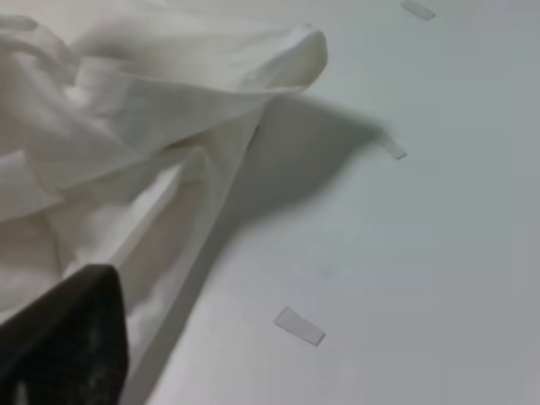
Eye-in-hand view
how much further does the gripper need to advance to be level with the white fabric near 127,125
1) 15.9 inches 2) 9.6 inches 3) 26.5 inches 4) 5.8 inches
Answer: 2) 9.6 inches
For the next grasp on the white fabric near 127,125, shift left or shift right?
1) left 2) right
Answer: 1) left
